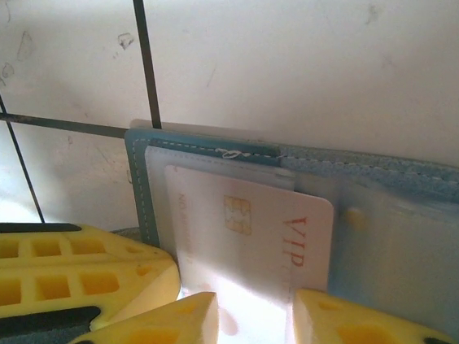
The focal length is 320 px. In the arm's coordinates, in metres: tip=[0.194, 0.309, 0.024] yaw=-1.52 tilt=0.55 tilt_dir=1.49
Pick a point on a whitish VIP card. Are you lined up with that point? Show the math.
Whitish VIP card: at (254, 241)
Where the gripper would land: (266, 294)
Offset right in the image ≈ -0.004 m
Offset up in the image ≈ 0.018 m
Image right, in the arm's axes = (cos(yaw), sin(yaw)) = (cos(-1.52), sin(-1.52)) = (0.051, -0.999)
Image up, in the arm's axes = (-sin(yaw), cos(yaw)) = (0.999, 0.051)
Move = offset right * image right + offset up * image up = -0.004 * (0.051, -0.999) + 0.018 * (0.999, 0.051) = (0.018, 0.005) m
New position = tip + move = (0.194, 0.309) + (0.018, 0.005) = (0.212, 0.314) m
Length of the move = sqrt(0.018^2 + 0.005^2) = 0.019 m
Lined up (within 0.02 m)? 0.019 < 0.02, so yes
